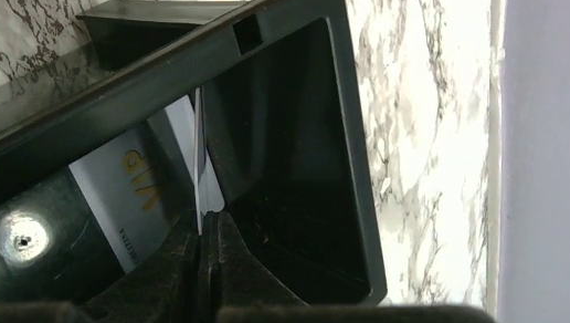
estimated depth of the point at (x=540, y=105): 425 millimeters
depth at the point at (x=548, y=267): 505 millimeters
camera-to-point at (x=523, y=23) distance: 399 millimeters
